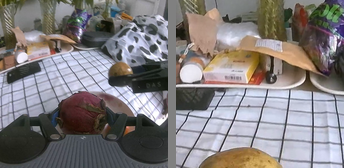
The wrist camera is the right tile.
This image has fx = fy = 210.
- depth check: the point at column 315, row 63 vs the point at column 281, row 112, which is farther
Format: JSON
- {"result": "point at column 315, row 63"}
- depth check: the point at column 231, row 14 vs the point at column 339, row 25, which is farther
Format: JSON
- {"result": "point at column 231, row 14"}
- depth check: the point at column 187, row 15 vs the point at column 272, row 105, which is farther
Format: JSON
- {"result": "point at column 187, row 15"}
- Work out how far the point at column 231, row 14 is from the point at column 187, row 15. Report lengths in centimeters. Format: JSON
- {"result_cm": 60.7}
